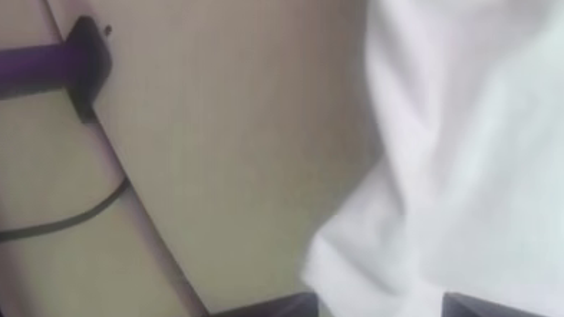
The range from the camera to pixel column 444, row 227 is 17.2 centimeters.
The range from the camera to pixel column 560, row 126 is 14.6 centimeters.
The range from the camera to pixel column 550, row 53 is 14.4 centimeters.
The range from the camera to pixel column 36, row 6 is 32.7 centimeters.
